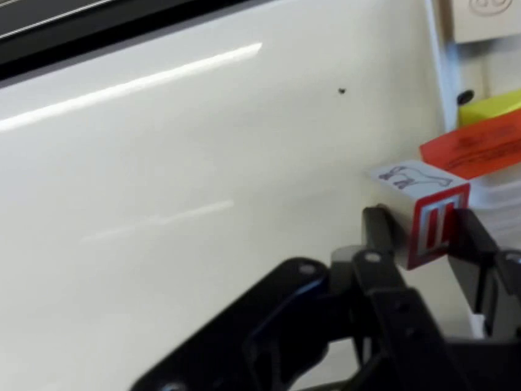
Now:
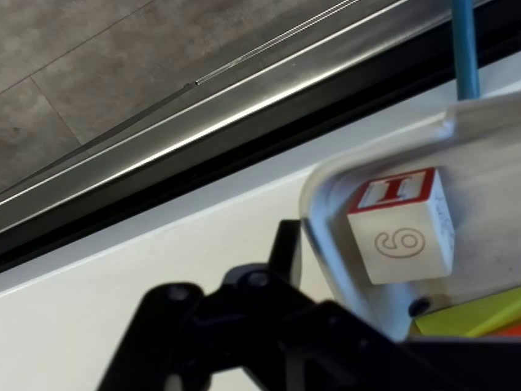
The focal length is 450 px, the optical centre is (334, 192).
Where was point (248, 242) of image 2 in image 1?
[316, 39]
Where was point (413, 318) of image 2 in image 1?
[459, 107]
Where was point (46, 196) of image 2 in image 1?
out of view
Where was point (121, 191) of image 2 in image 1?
[158, 4]
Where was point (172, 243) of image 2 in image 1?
[239, 34]
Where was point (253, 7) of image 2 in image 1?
out of view
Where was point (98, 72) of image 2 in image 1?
out of view
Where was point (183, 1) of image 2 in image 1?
out of view
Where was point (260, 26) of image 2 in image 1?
out of view
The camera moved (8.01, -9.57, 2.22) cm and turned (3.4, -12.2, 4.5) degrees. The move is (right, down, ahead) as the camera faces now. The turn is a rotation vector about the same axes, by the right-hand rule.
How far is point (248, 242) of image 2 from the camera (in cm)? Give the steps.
Match in image 1: (316, 39)
Lens distortion: small
Corrected for the turn = (316, 39) rotated by (-3.4, 12.2, -4.5) degrees = (401, 65)
Shift in y = 65 − 242 = -177 px
Pixels from centre = 65 − 192 = -127 px
Depth = (focal length × move down − pixels from centre × move ahead) / shift = (450 × (-9.57) − (-127) × 2.22) / (-177) = (-4306.5 − (-281.94)) / (-177) = -4024.56 / (-177) = 22.7 cm
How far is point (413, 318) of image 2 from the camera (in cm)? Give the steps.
Match in image 1: (459, 107)
Lens distortion: small
Corrected for the turn = (459, 107) rotated by (-3.4, 12.2, -4.5) degrees = (562, 114)
Shift in y = 114 − 318 = -204 px
Pixels from centre = 114 − 192 = -78 px
Depth = (focal length × move down − pixels from centre × move ahead) / shift = (450 × (-9.57) − (-78) × 2.22) / (-204) = (-4306.5 − (-173.16)) / (-204) = -4133.34 / (-204) = 20.3 cm
